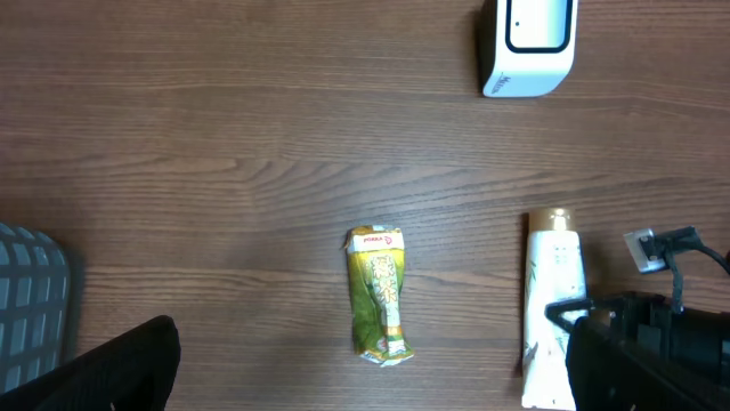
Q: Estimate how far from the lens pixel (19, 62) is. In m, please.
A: roughly 0.414m
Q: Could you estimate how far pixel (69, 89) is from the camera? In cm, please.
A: roughly 41.4cm
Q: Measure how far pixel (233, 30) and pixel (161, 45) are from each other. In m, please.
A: roughly 0.084m
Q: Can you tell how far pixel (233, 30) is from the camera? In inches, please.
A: roughly 17.3in
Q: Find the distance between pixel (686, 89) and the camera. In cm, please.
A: roughly 47.3cm
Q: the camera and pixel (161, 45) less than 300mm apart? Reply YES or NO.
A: NO
